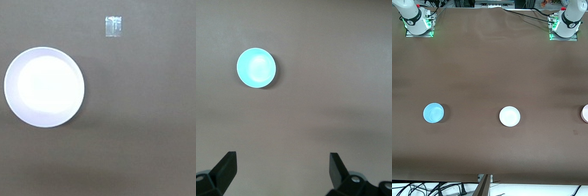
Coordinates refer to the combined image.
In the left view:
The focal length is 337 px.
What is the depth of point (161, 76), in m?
0.538
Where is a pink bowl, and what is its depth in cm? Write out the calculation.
Position in the image: (44, 86)
Opposite edges: (15, 58), (73, 116)
Apparent size = √((73 − 15)² + (116 − 58)²) = 82 px
True size ≈ 12.5 cm
Depth = focal length × true size / apparent size = 337 × 12.5 / 82 = 51.4 cm
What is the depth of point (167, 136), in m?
0.561
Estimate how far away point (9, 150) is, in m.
0.567
